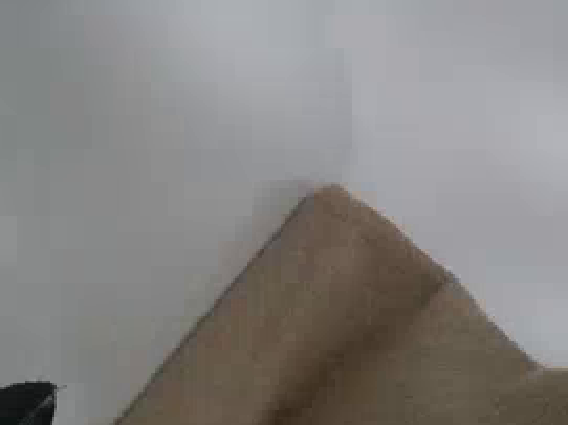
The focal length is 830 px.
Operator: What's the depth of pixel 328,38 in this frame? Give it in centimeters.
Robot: 34.1
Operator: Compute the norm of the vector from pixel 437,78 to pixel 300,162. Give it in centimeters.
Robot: 11.0
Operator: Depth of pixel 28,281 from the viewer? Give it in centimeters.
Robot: 26.3
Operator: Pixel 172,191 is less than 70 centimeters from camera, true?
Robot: Yes.
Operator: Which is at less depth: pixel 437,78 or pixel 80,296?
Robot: pixel 80,296
